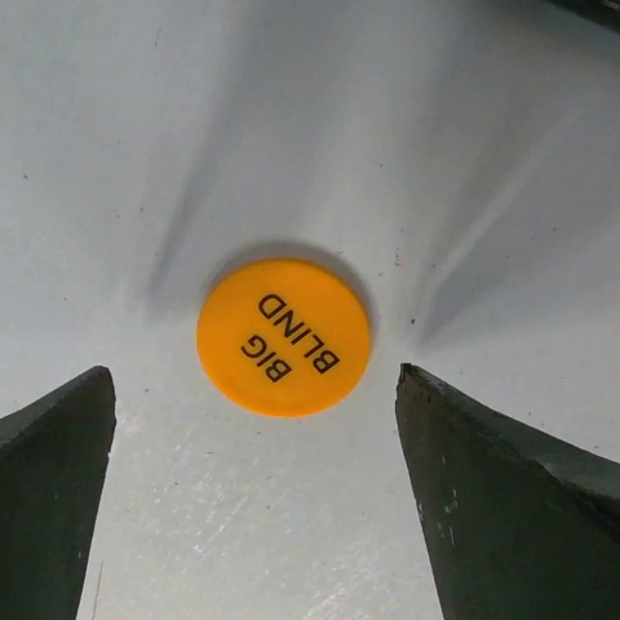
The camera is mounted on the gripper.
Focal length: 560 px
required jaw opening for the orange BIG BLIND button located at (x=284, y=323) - 4.8 cm.
